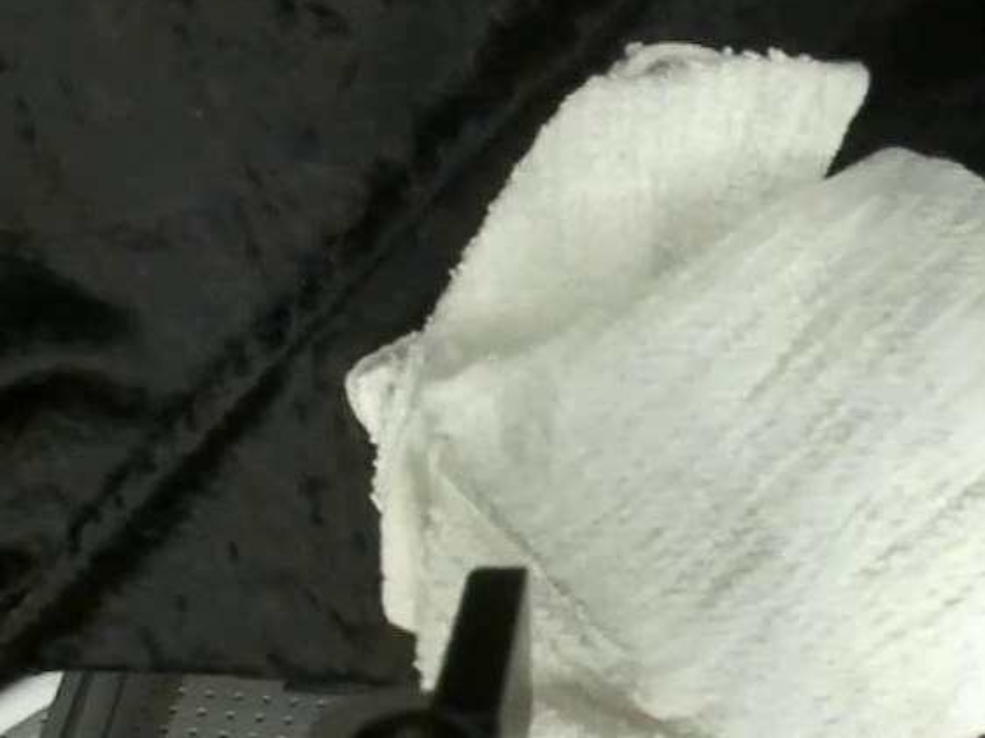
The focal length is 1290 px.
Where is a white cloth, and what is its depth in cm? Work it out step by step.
Location: (877, 458)
Edge pixels: (844, 65), (983, 731)
Apparent size = sqrt((983 - 844)^2 + (731 - 65)^2) = 680 px
Physical size: about 11.6 cm
Depth = focal length * physical size / apparent size = 1290 * 11.6 / 680 = 22.0 cm
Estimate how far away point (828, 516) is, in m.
0.208
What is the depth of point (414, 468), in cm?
21.3
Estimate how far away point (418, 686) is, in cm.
29.6
